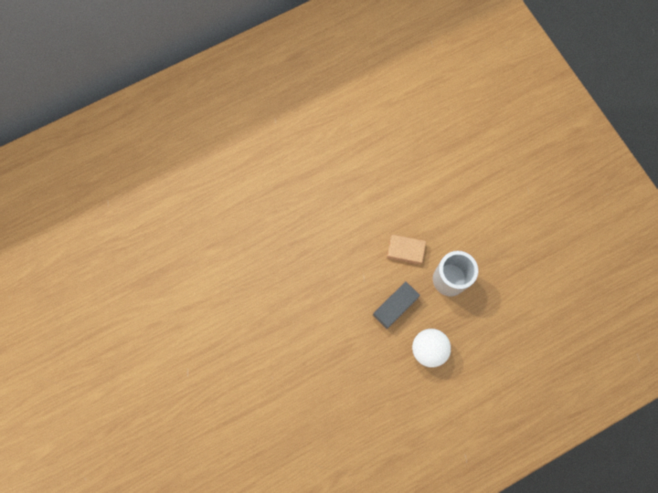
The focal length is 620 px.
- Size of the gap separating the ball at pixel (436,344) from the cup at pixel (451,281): 62 mm
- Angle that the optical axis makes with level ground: 76 degrees
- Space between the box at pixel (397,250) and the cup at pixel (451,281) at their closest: 24 mm
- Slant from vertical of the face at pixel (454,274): 90 degrees
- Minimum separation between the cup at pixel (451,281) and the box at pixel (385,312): 32 mm
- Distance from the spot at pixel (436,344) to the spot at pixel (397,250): 164 mm
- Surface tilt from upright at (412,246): 90 degrees
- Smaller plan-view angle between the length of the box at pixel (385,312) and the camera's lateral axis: 44 degrees
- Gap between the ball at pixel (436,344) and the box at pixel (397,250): 107 mm
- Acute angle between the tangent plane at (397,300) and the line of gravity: 90 degrees
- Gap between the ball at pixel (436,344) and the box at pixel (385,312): 39 mm
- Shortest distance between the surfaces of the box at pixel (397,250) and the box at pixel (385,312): 36 mm
